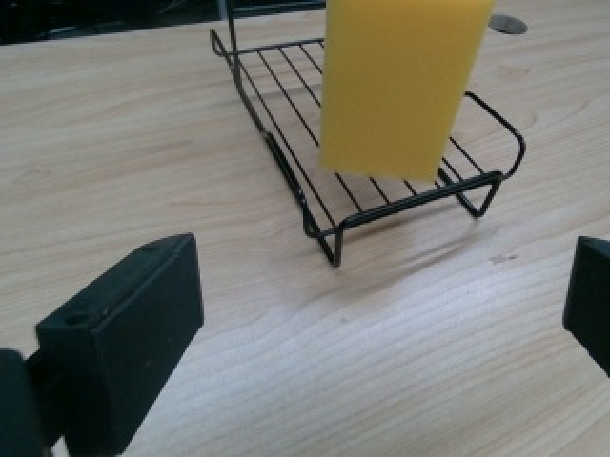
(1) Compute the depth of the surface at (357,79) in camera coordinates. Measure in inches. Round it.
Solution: Close to 8 inches.
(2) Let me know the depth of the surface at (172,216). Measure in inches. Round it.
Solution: Its depth is about 11 inches.
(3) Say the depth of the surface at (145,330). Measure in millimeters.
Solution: Around 75 millimeters.
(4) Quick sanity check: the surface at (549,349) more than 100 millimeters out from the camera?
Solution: Yep.
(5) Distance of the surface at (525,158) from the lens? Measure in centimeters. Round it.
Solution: Approximately 31 centimeters.
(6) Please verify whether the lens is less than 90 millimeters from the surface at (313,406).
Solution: Nope.
